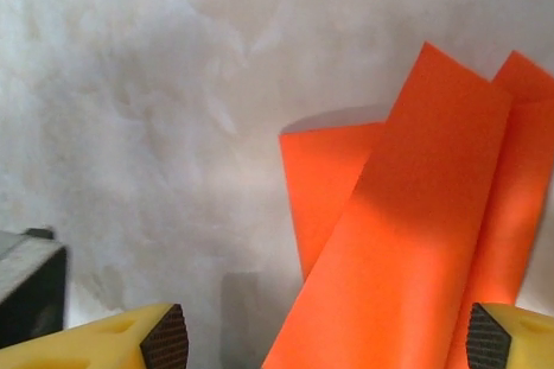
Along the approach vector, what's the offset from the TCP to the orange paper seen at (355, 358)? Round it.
About 1 centimetre.
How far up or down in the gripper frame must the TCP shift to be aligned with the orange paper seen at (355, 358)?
It's 2.1 cm down in the gripper's frame.
